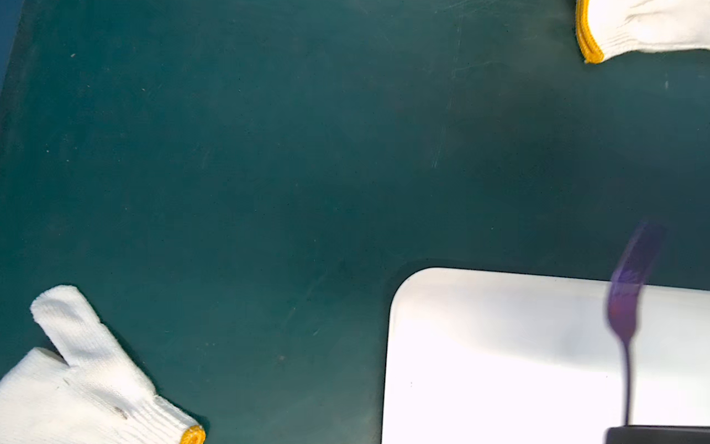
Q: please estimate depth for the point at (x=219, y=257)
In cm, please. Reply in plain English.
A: The range from the camera to the point at (x=219, y=257) is 28.8 cm.
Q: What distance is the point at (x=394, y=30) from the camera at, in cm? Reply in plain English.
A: Looking through the camera, the point at (x=394, y=30) is about 33.3 cm away.
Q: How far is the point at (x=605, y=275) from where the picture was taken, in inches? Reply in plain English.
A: The z-distance from the camera to the point at (x=605, y=275) is 11.1 in.
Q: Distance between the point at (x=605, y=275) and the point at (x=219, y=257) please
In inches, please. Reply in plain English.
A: Going straight from the point at (x=605, y=275) to the point at (x=219, y=257) covers 12.0 in.
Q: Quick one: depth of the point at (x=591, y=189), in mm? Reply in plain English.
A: The range from the camera to the point at (x=591, y=189) is 299 mm.
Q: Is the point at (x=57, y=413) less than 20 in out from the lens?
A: Yes.
